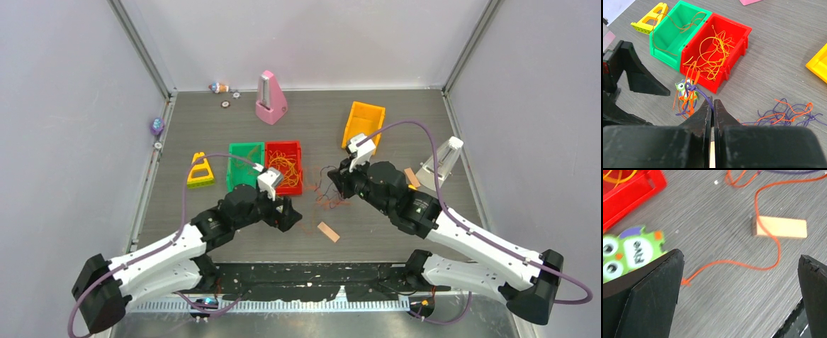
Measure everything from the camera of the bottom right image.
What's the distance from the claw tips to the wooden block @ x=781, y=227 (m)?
0.154 metres
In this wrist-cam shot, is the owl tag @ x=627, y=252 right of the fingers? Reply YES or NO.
NO
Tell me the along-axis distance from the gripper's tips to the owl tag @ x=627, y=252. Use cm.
4.2 centimetres
